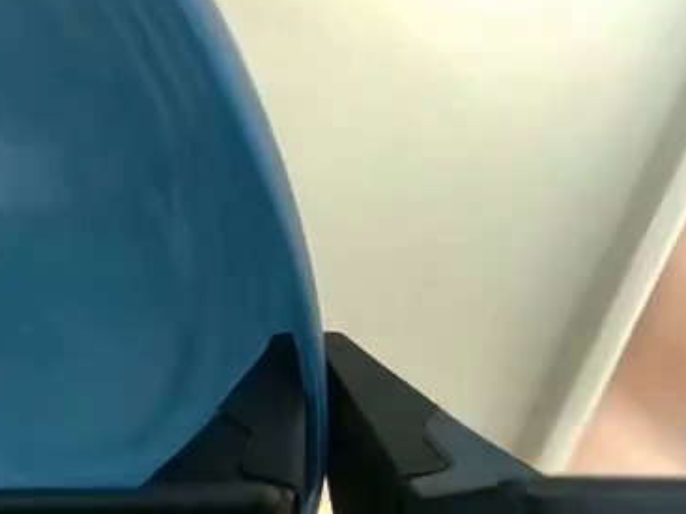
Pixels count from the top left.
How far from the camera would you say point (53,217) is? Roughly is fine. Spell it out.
One hundred twenty-nine millimetres.
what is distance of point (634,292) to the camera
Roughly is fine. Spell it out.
Two hundred forty-eight millimetres.
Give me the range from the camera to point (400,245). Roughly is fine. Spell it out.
Two hundred seventy-seven millimetres.
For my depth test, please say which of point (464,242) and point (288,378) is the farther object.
Point (464,242).
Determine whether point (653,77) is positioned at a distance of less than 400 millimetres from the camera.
Yes.
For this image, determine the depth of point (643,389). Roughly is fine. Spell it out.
Two hundred forty-six millimetres.
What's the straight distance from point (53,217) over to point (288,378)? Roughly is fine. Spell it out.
Seventy-six millimetres.
